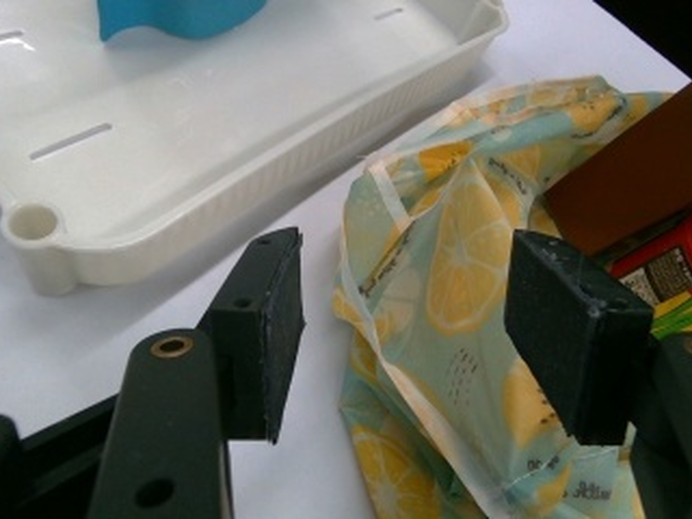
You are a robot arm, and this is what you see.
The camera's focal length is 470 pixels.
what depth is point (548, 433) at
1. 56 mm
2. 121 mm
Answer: 2
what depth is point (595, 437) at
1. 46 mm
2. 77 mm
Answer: 2
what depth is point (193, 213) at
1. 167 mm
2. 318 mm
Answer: 1
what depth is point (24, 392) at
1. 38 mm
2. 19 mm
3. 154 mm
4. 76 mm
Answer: 3
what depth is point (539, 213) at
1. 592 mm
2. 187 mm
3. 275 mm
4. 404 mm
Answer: 3
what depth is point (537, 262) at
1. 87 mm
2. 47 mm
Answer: 1
